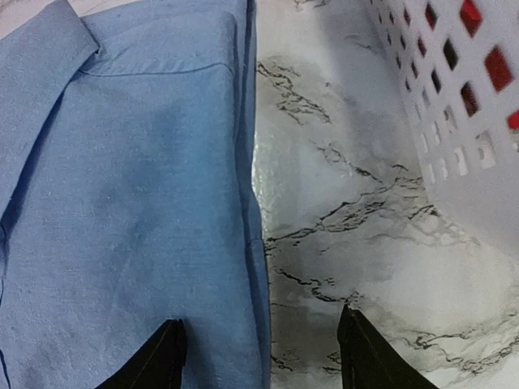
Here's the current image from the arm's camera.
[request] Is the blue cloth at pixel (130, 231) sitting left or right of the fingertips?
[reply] Left
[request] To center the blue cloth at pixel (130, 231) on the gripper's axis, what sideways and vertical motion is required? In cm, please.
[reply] 4.4 centimeters to the left; 3.5 centimeters up
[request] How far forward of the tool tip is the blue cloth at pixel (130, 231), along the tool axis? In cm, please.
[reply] 1.5 centimeters
